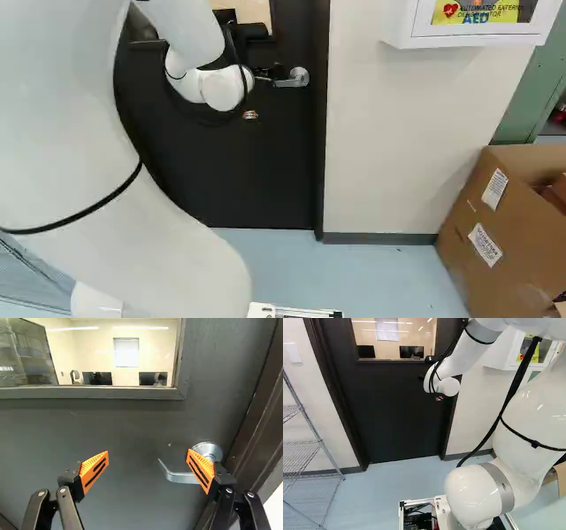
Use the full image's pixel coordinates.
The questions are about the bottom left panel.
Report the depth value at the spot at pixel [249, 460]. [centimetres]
22.0 centimetres.
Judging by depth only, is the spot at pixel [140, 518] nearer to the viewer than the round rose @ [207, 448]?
Nope.
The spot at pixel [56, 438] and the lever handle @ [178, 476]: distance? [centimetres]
30.2 centimetres.
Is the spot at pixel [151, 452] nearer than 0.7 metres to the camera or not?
Yep.
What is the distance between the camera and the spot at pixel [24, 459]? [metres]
0.299 metres.
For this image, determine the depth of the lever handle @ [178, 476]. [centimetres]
21.7 centimetres.
